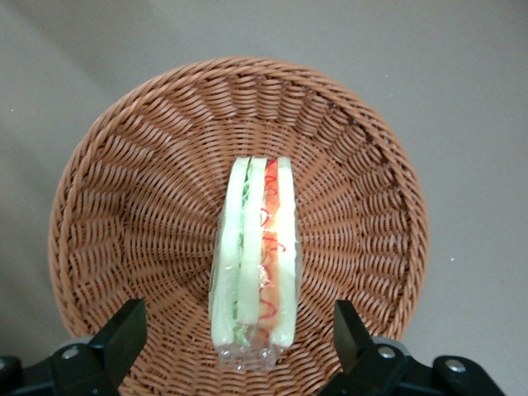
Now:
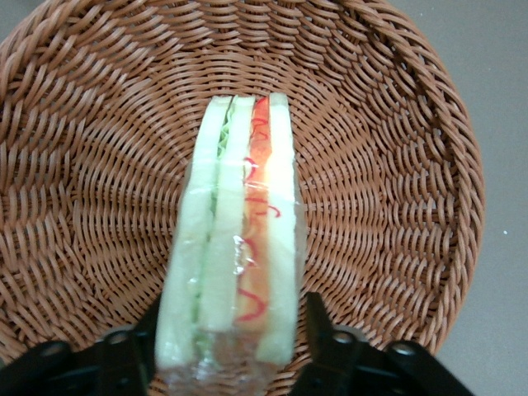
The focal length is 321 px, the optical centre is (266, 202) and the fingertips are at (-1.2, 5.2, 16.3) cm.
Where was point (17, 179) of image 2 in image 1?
[92, 214]
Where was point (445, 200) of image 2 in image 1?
[401, 237]
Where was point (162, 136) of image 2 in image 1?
[196, 183]
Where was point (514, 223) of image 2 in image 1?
[459, 252]
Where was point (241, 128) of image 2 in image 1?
[258, 184]
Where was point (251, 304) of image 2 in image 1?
[268, 308]
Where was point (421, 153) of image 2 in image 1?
[386, 202]
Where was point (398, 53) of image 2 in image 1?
[369, 135]
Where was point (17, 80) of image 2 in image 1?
[102, 146]
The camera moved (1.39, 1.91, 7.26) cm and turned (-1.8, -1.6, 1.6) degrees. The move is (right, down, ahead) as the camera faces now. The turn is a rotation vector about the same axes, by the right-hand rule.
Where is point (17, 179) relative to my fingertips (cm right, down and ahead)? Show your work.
Match in image 1: (92, 214)
Lens distortion: small
Corrected for the turn = (92, 214) rotated by (1.8, 1.6, -1.6) degrees = (104, 208)
Shift in x = 104 - 17 = 87 px
Pixels from centre = 104 - 266 = -162 px
Depth = (focal length × move right - pixels from centre × move ahead) / shift = (321 × 1.39 - (-162) × 7.26) / 87 = (446.19 - (-1176.12)) / 87 = 1622.31 / 87 = 18.6 cm
Right of the camera = (x - centre x) × depth / focal length = (17 - 266) × 18.6 / 321 = -14.4 cm
Down from the camera = (y - centre y) × depth / focal length = (179 - 202) × 18.6 / 321 = -1.3 cm
Offset = (right, down, depth) - fingertips = (-14.4, -1.3, 18.6) - (-1.2, 5.2, 16.3) = (-13.2, -6.5, 2.3) cm
Between the fingers? no
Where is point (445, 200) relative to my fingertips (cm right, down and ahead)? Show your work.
Match in image 1: (401, 237)
Lens distortion: small
Corrected for the turn = (401, 237) rotated by (1.8, 1.6, -1.6) degrees = (412, 223)
Shift in x = 412 - 445 = -33 px
Pixels from centre = 412 - 266 = 146 px
Depth = (focal length × move right - pixels from centre × move ahead) / shift = (321 × 1.39 - 146 × 7.26) / (-33) = (446.19 - 1059.96) / (-33) = -613.77 / (-33) = 18.6 cm
Right of the camera = (x - centre x) × depth / focal length = (445 - 266) × 18.6 / 321 = 10.4 cm
Down from the camera = (y - centre y) × depth / focal length = (200 - 202) × 18.6 / 321 = -0.1 cm
Offset = (right, down, depth) - fingertips = (10.4, -0.1, 18.6) - (-1.2, 5.2, 16.3) = (11.6, -5.3, 2.3) cm
Between the fingers? no
